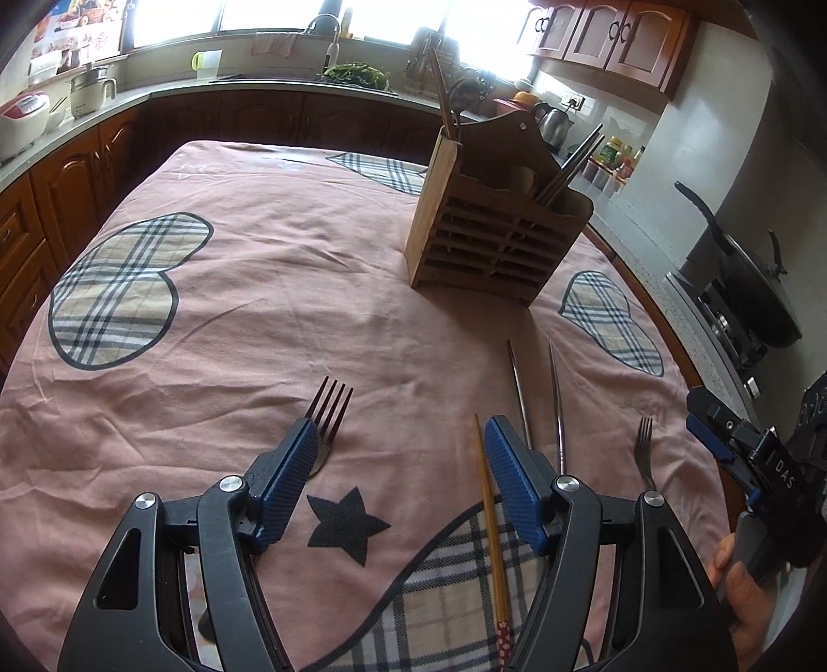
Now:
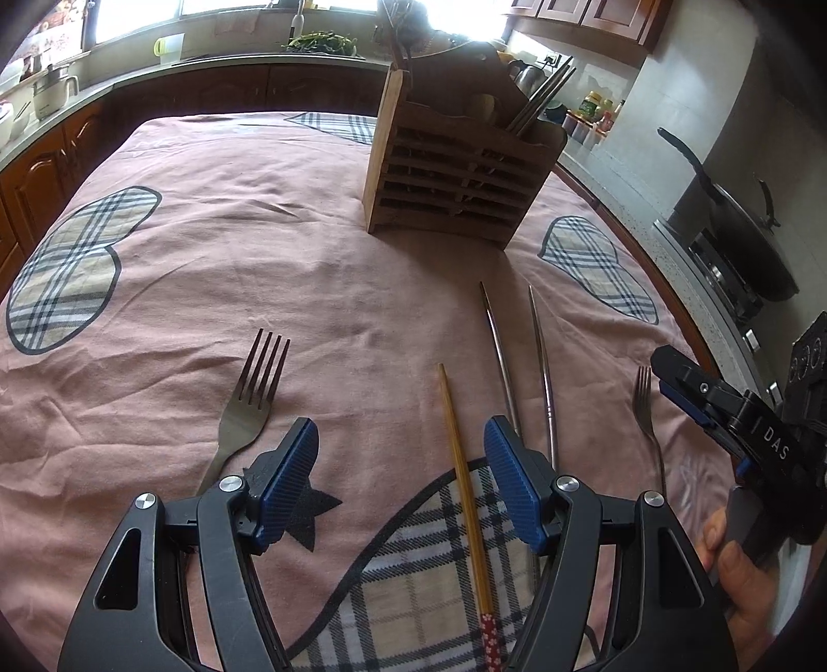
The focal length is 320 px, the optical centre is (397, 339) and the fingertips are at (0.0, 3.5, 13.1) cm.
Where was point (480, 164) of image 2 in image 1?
[515, 231]
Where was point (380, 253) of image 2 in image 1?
[423, 309]
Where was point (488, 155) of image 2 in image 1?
[523, 224]
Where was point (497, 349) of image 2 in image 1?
[520, 401]
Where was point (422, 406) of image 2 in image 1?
[458, 449]
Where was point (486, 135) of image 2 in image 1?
[523, 207]
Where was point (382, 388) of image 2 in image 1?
[425, 432]
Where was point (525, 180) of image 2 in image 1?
[553, 247]
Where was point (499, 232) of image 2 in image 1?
[525, 292]
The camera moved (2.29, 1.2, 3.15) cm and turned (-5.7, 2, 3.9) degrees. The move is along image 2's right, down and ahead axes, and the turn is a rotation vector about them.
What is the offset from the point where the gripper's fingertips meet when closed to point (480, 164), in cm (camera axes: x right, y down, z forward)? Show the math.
In image 1: (515, 231)
Lens distortion: too large to triangulate
Depth by eye ≈ 21.7 cm
Right of the camera ≈ 6.5 cm
Down from the camera ≈ -13.7 cm
From the fingertips = (right, down, depth) − fingertips = (6.5, -13.7, 21.7) − (0.0, 3.5, 13.1) = (6.5, -17.2, 8.6) cm
Would the fingertips close on that exact spot? no
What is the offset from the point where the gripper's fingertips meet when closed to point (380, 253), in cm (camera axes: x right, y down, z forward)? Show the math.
In image 1: (423, 309)
Lens distortion: small
With the camera's turn undone = (423, 309) rotated by (5.7, -2, -3.9) degrees = (409, 275)
Disparity in x = 409 − 380 = 29 px
Pixels from centre = 409 − 397 = 12 px
Depth = (focal length × move right − pixels from centre × move ahead) / disparity = (320 × 2.29 − 12 × 3.15) / 29 = (732.8 − 37.8) / 29 = 695 / 29 = 24.0 cm
Right of the camera ≈ -1.3 cm
Down from the camera ≈ -6.6 cm
From the fingertips = (right, down, depth) − fingertips = (-1.3, -6.6, 24.0) − (0.0, 3.5, 13.1) = (-1.3, -10.1, 10.9) cm
Would the fingertips close on that exact spot? no
